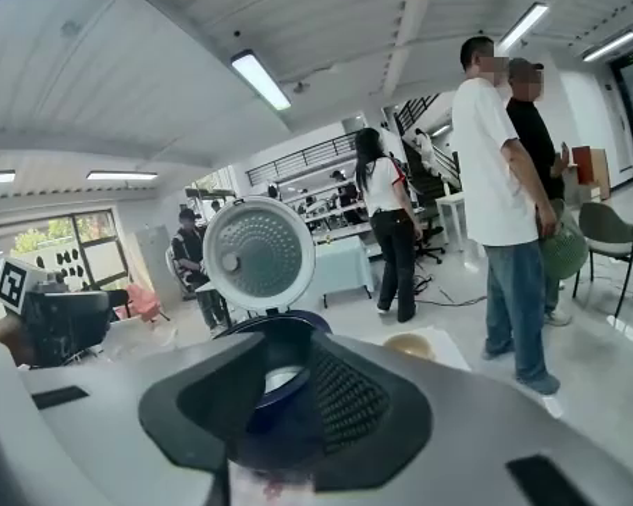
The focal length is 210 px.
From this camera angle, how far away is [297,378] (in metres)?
0.256

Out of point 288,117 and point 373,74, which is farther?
point 288,117

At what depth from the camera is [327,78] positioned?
237.1 centimetres

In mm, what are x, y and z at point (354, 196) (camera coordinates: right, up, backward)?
(627, 917, -3366)

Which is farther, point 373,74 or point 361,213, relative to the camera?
point 361,213

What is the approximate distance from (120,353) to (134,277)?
3403 mm

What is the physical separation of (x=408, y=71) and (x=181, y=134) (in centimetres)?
359.9

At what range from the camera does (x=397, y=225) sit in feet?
5.459

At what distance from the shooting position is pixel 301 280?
1.517ft

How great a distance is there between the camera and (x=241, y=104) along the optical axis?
7.634ft

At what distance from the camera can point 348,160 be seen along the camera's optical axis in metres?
3.479

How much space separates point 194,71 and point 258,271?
7.555ft

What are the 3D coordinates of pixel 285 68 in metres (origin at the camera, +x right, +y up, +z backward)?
(-0.313, 2.181, -1.936)

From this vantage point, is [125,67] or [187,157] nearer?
[125,67]

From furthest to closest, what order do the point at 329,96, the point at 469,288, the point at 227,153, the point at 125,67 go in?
the point at 227,153, the point at 329,96, the point at 469,288, the point at 125,67

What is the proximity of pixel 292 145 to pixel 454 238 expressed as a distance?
3.662m

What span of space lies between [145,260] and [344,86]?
487.0 centimetres

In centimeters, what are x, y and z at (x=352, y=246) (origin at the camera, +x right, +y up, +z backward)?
(39.9, 6.6, -231.6)

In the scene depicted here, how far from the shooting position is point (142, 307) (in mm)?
2758

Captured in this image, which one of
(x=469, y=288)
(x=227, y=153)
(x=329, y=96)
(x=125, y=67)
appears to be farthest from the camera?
(x=227, y=153)

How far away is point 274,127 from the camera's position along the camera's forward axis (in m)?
3.364

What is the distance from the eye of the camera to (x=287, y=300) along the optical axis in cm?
46.4

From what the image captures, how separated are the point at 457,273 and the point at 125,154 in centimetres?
460.6
